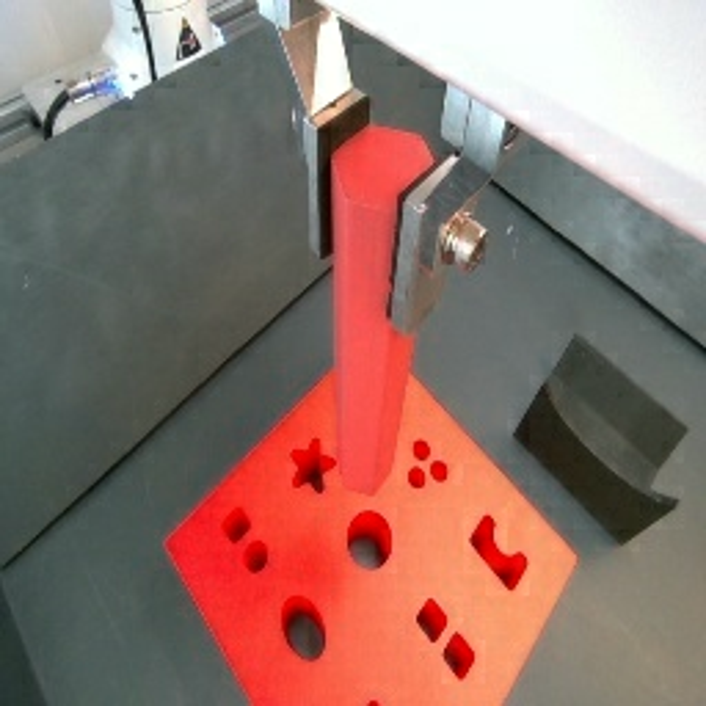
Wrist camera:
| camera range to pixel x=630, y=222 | 531 mm |
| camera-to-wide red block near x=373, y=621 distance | 310 mm |
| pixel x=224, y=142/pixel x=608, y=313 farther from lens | pixel x=608, y=313 |
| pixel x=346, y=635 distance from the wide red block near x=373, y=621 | 21 mm |
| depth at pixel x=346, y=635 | 305 mm |
